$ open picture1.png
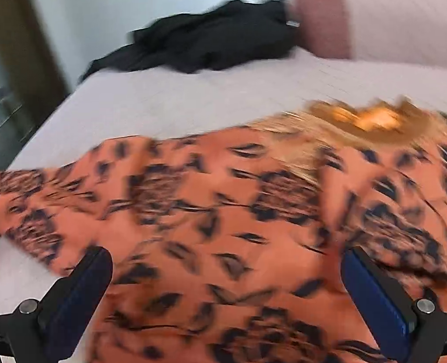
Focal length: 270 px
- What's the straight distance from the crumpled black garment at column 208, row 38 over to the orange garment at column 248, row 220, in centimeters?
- Around 33.5cm.
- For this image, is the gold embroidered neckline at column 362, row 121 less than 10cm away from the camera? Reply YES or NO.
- NO.
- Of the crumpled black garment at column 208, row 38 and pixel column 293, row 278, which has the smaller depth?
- Pixel column 293, row 278.
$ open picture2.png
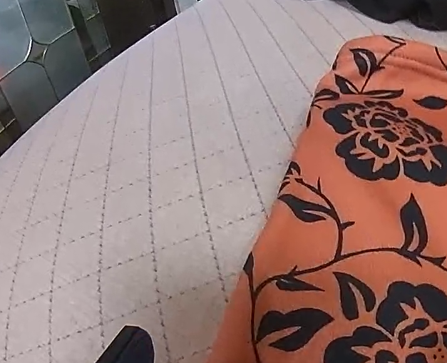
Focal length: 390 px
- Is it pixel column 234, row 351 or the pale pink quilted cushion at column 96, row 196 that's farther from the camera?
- The pale pink quilted cushion at column 96, row 196.
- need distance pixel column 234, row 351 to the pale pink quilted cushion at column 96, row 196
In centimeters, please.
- Around 16.4cm.
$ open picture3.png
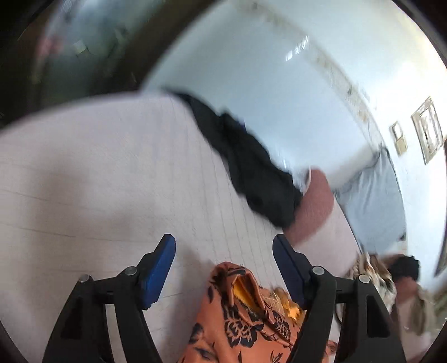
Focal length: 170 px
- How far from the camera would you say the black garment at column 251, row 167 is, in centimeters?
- Around 36.1cm.
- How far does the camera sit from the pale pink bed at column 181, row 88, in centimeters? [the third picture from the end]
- Around 37.2cm.
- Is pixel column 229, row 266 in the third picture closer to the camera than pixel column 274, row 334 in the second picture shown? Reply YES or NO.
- NO.
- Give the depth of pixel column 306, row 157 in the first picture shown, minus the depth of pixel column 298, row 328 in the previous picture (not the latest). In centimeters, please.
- 8.8cm.
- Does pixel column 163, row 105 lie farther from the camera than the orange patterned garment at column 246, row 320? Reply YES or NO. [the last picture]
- YES.
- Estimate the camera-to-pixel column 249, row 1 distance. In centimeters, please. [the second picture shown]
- Around 50.1cm.
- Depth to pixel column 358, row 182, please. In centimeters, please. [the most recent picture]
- Around 51.9cm.
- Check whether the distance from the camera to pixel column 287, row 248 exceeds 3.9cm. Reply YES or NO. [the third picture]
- YES.
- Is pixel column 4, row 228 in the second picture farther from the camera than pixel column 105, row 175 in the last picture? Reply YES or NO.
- YES.
